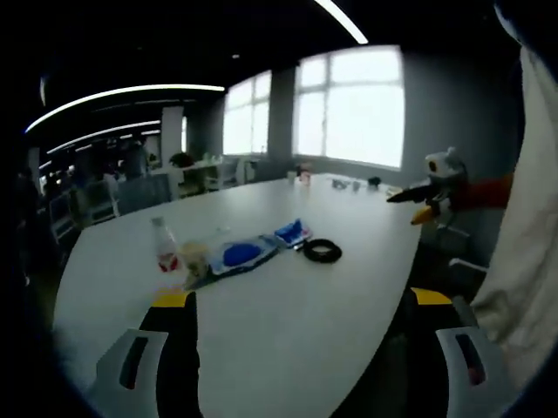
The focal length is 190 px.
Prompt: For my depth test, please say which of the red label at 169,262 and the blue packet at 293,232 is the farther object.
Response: blue packet

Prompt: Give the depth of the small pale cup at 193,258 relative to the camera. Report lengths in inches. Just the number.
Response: 13.8

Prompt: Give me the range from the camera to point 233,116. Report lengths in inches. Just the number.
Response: 147.1

